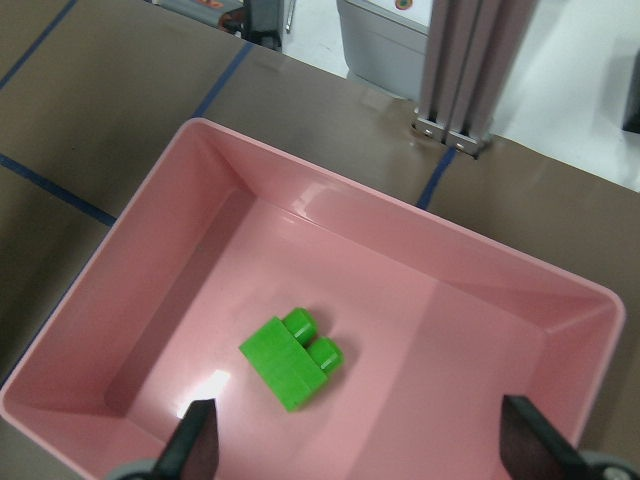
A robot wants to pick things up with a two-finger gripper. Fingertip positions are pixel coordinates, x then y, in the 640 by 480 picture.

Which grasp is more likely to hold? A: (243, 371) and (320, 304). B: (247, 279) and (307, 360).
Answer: A

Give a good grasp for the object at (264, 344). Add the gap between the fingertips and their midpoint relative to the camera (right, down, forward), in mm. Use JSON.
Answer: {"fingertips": [[259, 389], [333, 322]], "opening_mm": 79, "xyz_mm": [-20, 93, 375]}

